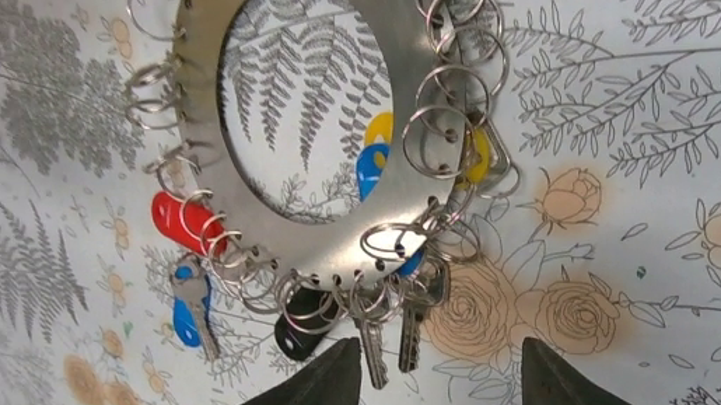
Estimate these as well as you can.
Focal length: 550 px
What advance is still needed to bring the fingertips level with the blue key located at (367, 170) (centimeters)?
7.5cm
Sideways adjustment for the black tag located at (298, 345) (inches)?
2.5in to the left
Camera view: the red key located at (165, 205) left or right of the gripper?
left
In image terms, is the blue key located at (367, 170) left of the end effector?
yep
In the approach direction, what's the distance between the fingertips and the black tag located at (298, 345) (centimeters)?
5.3cm
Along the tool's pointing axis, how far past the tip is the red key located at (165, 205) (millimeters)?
111mm
